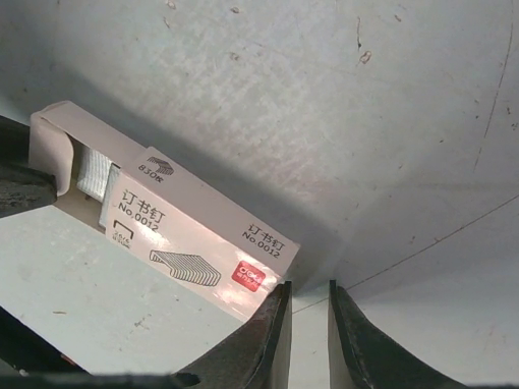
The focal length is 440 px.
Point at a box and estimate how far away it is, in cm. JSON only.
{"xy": [173, 221], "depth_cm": 12.2}
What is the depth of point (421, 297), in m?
0.143
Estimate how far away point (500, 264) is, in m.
0.130
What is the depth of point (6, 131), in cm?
12.3
